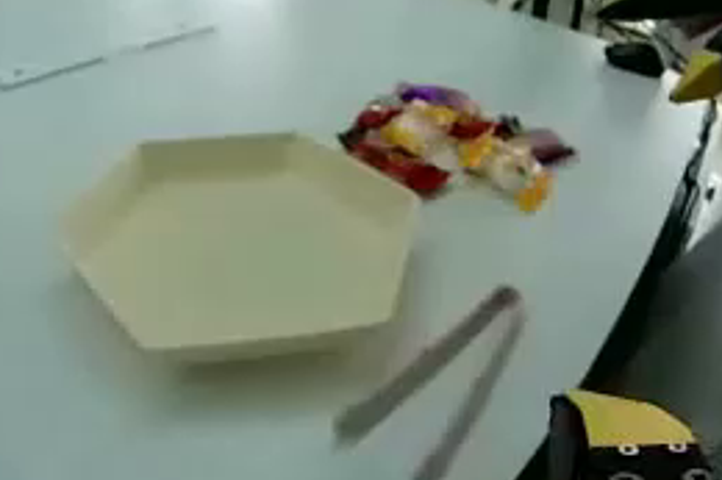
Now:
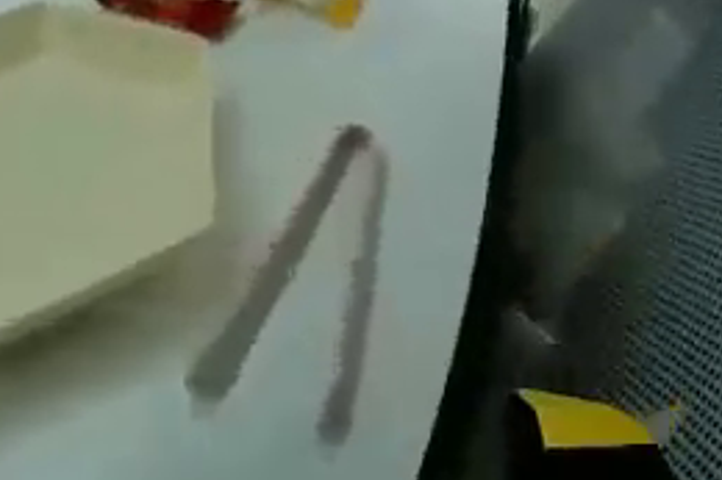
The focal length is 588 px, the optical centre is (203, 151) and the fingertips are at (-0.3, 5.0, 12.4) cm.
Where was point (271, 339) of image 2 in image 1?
[402, 413]
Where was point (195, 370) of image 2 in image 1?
[342, 418]
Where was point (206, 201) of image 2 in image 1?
[389, 304]
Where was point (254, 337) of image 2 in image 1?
[391, 409]
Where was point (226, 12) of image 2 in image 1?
[439, 179]
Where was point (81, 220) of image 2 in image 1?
[291, 298]
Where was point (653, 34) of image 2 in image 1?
out of view
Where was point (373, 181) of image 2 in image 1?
[510, 330]
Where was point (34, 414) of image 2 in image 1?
[218, 415]
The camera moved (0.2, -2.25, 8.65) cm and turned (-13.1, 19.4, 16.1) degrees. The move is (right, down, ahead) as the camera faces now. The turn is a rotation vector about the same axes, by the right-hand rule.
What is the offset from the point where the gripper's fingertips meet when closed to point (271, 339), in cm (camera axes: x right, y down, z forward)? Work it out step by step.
In image 1: (402, 413)
Lens distortion: too large to triangulate
Depth ≈ 20.2 cm
Right of the camera ≈ 2.4 cm
Down from the camera ≈ 6.7 cm
From the fingertips = (right, down, depth) - fingertips = (2.4, 6.7, 20.2) - (-0.3, 5.0, 12.4) = (2.7, 1.7, 7.8) cm
Between the fingers? no
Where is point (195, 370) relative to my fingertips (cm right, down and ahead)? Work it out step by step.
In image 1: (342, 418)
Lens distortion: too large to triangulate
Depth ≈ 19.5 cm
Right of the camera ≈ -0.3 cm
Down from the camera ≈ 7.6 cm
From the fingertips = (right, down, depth) - fingertips = (-0.3, 7.6, 19.5) - (-0.3, 5.0, 12.4) = (0.0, 2.6, 7.1) cm
Between the fingers? no
